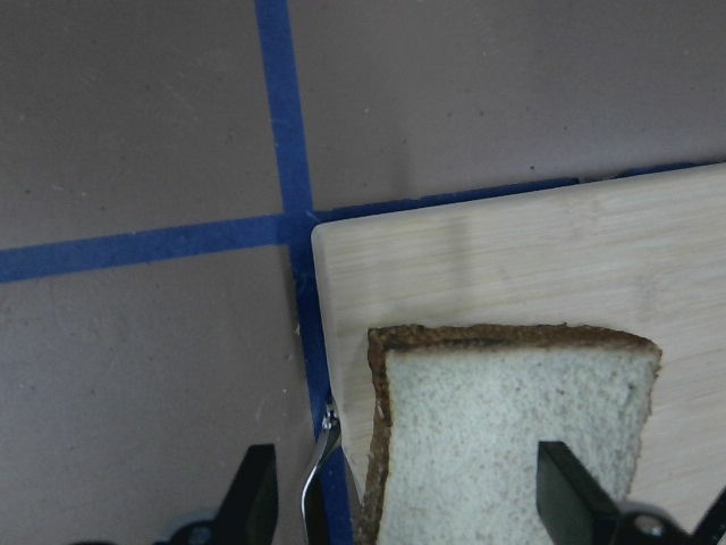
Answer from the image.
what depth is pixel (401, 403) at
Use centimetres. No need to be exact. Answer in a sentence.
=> In camera coordinates, pixel (401, 403) has a depth of 17 centimetres.
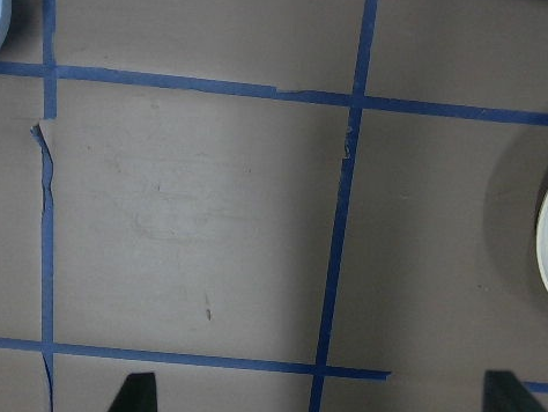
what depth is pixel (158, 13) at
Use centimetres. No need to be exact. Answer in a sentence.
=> In camera coordinates, pixel (158, 13) has a depth of 40 centimetres.
